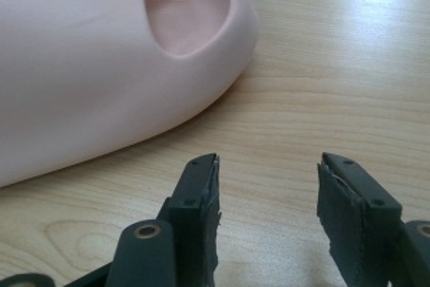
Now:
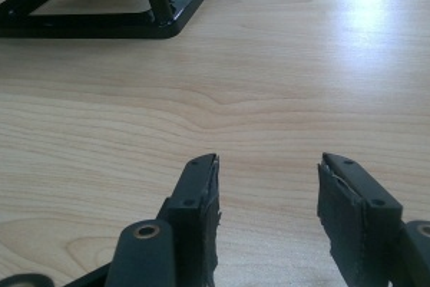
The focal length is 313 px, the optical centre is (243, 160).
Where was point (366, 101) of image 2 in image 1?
[386, 85]
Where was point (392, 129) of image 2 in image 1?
[413, 119]
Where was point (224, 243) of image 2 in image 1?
[223, 236]
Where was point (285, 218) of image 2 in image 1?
[292, 212]
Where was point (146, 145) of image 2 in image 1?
hidden
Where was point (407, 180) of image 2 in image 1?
[429, 176]
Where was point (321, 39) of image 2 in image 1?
[339, 13]
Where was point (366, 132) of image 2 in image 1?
[384, 120]
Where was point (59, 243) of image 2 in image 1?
[41, 224]
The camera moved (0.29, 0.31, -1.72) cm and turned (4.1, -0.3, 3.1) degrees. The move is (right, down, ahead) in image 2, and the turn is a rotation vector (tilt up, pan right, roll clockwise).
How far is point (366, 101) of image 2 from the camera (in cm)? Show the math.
In image 1: (386, 85)
Lens distortion: small
Corrected for the turn = (386, 85) rotated by (-4.1, 0.3, -3.1) degrees = (382, 101)
Shift in x = 382 - 366 = 16 px
Pixels from centre = 382 - 243 = 139 px
Depth = (focal length · move right - pixels from centre · move ahead) / shift = (313 · 0.29 - 139 · (-1.72)) / 16 = (90.77 - (-239.08)) / 16 = 329.85 / 16 = 20.6 cm
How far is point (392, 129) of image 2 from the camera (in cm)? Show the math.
In image 1: (413, 119)
Lens distortion: small
Corrected for the turn = (413, 119) rotated by (-4.1, 0.3, -3.1) degrees = (412, 132)
Shift in x = 412 - 392 = 20 px
Pixels from centre = 412 - 243 = 169 px
Depth = (focal length · move right - pixels from centre · move ahead) / shift = (313 · 0.29 - 169 · (-1.72)) / 20 = (90.77 - (-290.68)) / 20 = 381.45 / 20 = 19.1 cm
